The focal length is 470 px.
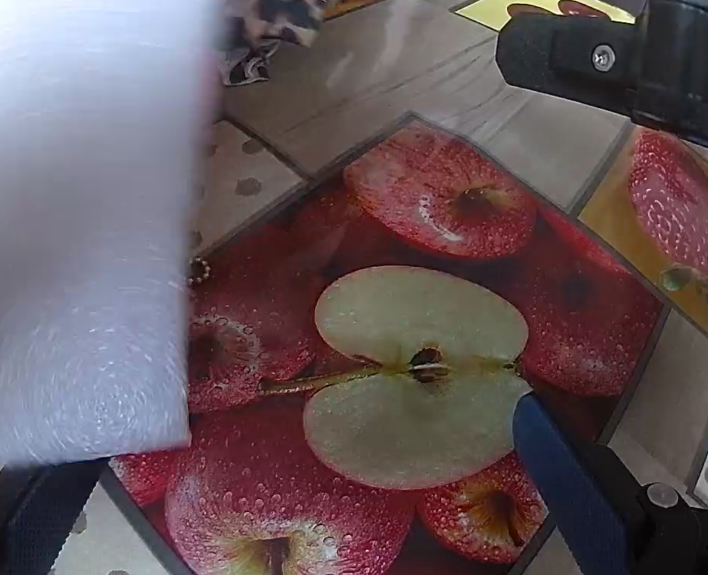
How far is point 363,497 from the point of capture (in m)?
0.10

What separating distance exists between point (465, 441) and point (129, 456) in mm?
83

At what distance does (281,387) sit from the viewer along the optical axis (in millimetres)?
115

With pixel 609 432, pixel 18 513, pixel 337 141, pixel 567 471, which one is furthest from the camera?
pixel 337 141

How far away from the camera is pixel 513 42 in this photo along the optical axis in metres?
0.10

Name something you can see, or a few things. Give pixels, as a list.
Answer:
- blurred foam sheet (55, 194)
- patterned cloth (276, 9)

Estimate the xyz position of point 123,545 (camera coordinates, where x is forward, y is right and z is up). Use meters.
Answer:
(0.090, -0.053, -0.062)

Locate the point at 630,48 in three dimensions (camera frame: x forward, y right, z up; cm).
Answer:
(6.6, 5.1, 4.2)

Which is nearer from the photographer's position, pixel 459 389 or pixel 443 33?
pixel 459 389

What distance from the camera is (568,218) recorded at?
0.507 feet

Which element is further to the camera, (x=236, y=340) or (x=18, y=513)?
(x=236, y=340)

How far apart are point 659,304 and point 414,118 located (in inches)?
4.55

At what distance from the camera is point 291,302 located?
129 mm

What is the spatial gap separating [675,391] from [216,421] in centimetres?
13.7

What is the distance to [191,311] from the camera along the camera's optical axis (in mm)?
125

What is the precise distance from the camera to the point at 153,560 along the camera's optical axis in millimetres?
90

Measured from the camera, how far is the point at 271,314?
12.6 centimetres

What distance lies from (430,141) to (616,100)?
3.84 inches
